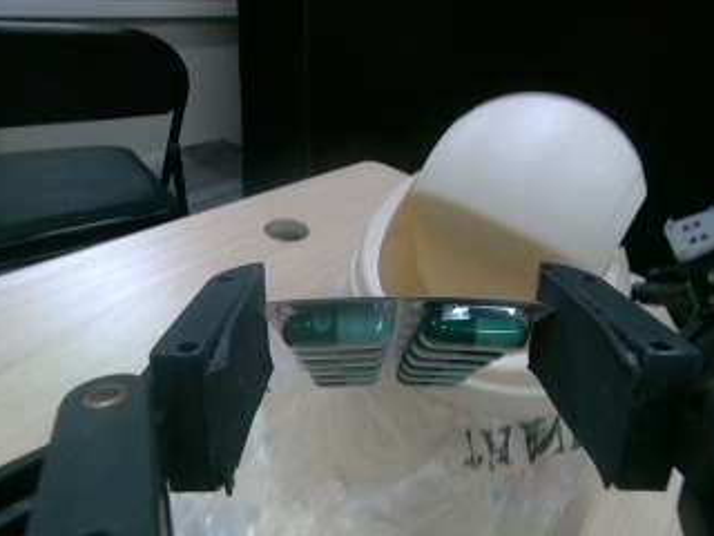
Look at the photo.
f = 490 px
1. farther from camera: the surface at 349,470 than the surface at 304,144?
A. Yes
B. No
B. No
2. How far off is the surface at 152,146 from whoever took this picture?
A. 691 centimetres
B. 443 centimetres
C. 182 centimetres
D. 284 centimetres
C. 182 centimetres
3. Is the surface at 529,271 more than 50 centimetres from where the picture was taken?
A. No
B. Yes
A. No
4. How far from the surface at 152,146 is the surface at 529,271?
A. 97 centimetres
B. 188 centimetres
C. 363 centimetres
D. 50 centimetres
B. 188 centimetres
